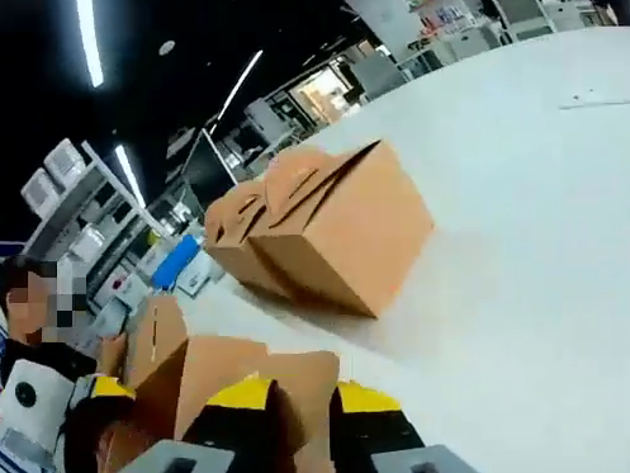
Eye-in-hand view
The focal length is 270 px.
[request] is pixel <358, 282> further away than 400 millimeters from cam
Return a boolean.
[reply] false
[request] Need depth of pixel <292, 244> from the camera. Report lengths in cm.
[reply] 17.4 centimeters
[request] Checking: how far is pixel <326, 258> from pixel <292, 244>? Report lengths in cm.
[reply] 2.5 centimeters
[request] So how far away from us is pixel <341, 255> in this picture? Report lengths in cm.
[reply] 17.0 centimeters
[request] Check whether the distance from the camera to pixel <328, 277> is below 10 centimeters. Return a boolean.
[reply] false
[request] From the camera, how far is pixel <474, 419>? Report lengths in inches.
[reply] 3.3 inches
